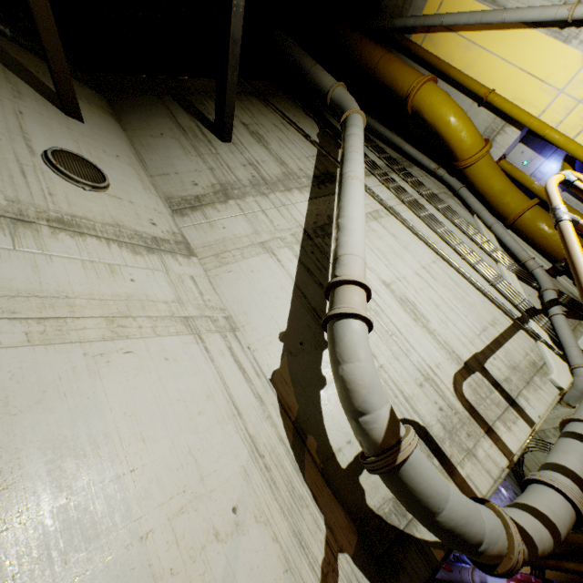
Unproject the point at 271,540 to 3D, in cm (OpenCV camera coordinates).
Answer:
(-17, 221, 259)

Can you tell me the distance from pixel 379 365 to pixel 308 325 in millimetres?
1310

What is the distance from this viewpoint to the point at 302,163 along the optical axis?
7.73 m

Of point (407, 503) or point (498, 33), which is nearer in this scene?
point (407, 503)

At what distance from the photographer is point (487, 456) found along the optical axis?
14.0ft

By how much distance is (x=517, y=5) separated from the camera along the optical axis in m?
6.75

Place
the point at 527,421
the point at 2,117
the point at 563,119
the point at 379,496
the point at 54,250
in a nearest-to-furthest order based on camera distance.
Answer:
the point at 54,250
the point at 379,496
the point at 2,117
the point at 527,421
the point at 563,119

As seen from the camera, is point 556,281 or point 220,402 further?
point 556,281

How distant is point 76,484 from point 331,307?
9.46ft

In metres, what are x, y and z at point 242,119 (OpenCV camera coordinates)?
(-1.38, -4.87, 8.27)

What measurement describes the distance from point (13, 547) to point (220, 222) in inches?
194

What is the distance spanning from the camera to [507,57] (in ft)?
23.5

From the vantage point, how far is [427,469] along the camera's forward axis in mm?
2867

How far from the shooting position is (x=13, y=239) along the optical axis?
283 cm

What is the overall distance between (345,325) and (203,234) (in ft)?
10.8

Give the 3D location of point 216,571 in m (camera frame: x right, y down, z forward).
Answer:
(-0.55, 2.06, 2.15)

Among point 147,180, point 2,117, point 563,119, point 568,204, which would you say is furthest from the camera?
point 568,204

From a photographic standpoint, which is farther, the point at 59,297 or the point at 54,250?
the point at 54,250

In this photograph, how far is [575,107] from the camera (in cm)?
653

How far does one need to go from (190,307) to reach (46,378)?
6.20 ft

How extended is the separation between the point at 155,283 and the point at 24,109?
3.56 m

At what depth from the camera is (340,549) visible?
9.90ft

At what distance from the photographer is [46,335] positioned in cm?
244
